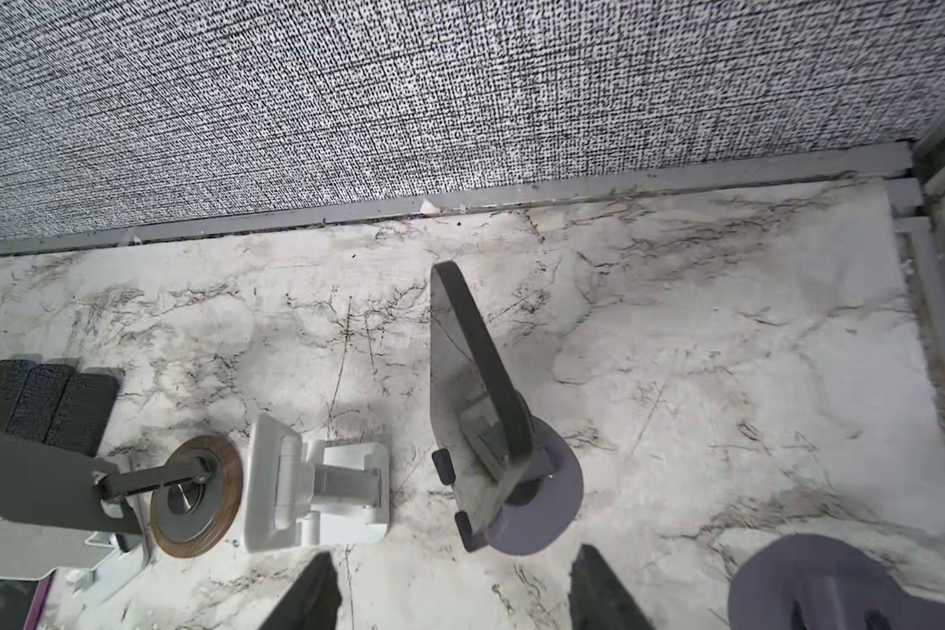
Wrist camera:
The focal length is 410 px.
Does the small white folding stand located at (316, 487) come after or before the image centre in a right-to-left scan?
after
Should the camera pan left to bring the wooden disc to the centre of the shot?
yes
To move the wooden disc closer to the middle of the picture, which way would it have to go, right or left?
right
Because of the small white folding stand located at (316, 487), which side of the frame is the safe lane, right or left?
right
